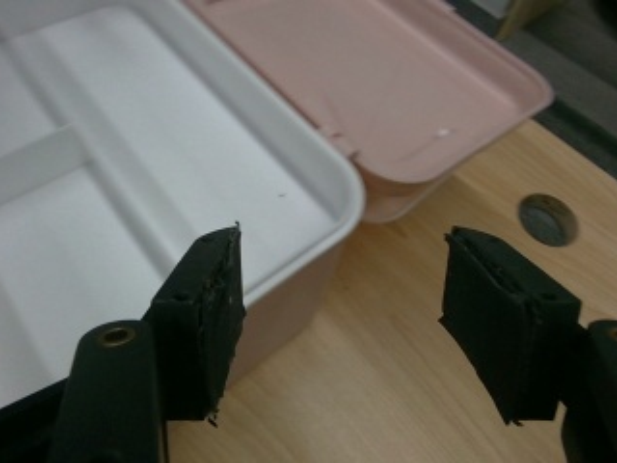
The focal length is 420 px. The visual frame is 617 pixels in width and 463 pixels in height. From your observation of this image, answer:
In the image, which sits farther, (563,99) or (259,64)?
(563,99)

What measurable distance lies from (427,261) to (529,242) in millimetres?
85

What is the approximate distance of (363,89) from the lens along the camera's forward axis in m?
0.259

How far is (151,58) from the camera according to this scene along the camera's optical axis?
237mm

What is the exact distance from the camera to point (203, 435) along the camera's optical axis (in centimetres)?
23.5

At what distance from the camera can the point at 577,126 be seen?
1227mm

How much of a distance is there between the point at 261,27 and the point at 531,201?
24.9 cm

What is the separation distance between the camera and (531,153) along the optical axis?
1.184ft

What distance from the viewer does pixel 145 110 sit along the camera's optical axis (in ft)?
0.730

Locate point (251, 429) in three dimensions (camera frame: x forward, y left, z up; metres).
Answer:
(0.238, 0.032, -0.113)

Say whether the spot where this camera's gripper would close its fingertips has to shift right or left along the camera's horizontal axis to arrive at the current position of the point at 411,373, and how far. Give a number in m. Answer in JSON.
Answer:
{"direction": "right", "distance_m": 0.055}

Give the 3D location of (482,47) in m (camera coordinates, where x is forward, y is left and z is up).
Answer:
(0.268, -0.112, 0.119)

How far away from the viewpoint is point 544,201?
34.2 centimetres

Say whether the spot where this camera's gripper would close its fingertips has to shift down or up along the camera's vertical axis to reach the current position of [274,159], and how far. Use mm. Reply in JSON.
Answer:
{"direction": "up", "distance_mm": 43}

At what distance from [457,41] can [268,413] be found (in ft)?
0.869

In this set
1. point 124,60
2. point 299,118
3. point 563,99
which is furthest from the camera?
point 563,99

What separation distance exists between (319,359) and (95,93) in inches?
7.85

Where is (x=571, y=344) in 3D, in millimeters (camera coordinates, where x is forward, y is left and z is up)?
(68, -43, -18)

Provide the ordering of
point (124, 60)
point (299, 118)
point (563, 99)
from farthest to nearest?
point (563, 99) > point (124, 60) > point (299, 118)

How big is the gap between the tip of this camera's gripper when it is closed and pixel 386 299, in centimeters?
18.1

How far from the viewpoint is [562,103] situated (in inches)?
50.05

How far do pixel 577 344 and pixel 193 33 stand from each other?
8.71 inches

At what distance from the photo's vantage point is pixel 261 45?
10.48 inches

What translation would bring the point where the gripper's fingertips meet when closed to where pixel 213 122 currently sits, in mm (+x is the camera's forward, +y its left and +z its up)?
(110, 60, 64)

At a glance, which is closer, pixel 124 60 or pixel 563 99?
pixel 124 60

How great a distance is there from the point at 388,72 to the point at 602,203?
0.710 ft
